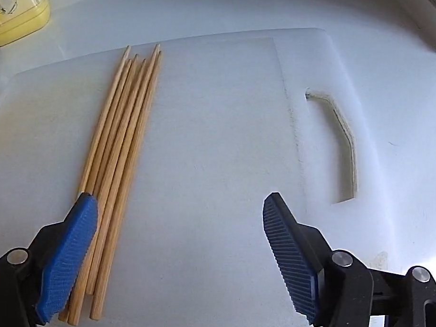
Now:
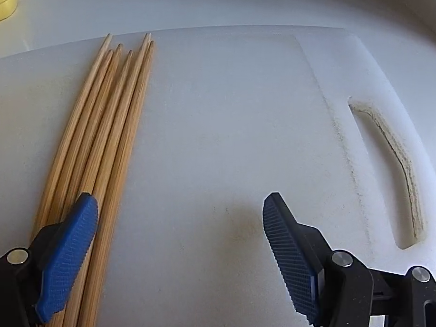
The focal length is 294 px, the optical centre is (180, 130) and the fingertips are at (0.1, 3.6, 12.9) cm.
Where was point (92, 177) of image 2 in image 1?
[111, 172]
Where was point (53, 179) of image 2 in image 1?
[86, 173]
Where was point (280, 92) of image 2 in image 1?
[252, 87]
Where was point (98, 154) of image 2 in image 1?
[116, 152]
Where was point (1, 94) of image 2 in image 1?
[47, 96]
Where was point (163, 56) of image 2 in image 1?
[169, 63]
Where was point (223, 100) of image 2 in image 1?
[209, 96]
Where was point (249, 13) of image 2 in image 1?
[240, 19]
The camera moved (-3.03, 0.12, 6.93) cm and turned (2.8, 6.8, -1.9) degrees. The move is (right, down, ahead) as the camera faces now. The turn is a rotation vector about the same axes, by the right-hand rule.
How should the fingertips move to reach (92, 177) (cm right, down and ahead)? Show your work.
Match in image 1: (111, 172)
Lens distortion: too large to triangulate
Depth by eye: about 14.1 cm
Right of the camera: about -4.5 cm
Down from the camera: about 2.3 cm
From the fingertips = (right, down, depth) - fingertips = (-4.5, 2.3, 14.1) - (0.1, 3.6, 12.9) = (-4.6, -1.3, 1.2) cm
Between the fingers? maybe
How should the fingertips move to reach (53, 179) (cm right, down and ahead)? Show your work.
Match in image 1: (86, 173)
Lens distortion: too large to triangulate
Depth by eye: about 14.2 cm
Right of the camera: about -6.7 cm
Down from the camera: about 2.6 cm
From the fingertips = (right, down, depth) - fingertips = (-6.7, 2.6, 14.2) - (0.1, 3.6, 12.9) = (-6.8, -1.0, 1.3) cm
Between the fingers? no
